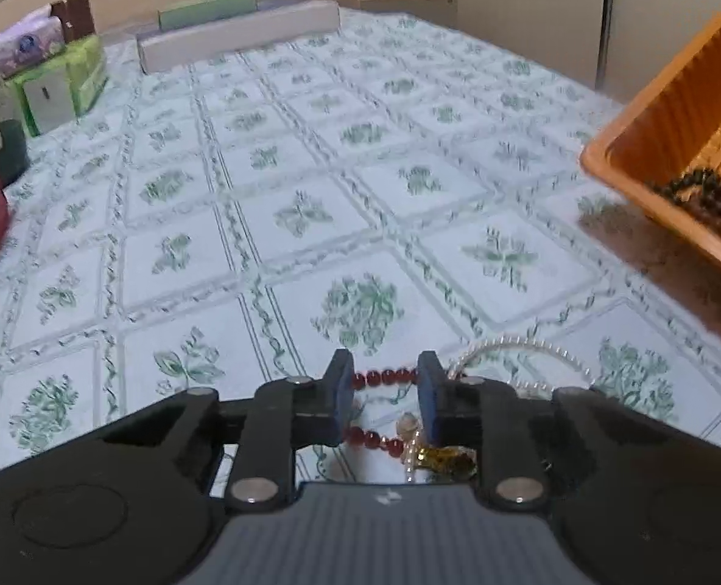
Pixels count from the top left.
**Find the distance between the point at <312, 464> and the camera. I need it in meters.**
0.161 meters

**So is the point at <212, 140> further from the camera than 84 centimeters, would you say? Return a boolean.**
false

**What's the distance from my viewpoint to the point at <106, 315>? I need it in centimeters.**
22.9 centimeters

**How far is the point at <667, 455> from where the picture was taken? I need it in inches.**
2.4 inches

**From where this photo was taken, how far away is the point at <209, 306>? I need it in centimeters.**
22.9 centimeters

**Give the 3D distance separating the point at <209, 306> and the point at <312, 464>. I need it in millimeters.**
107 millimeters

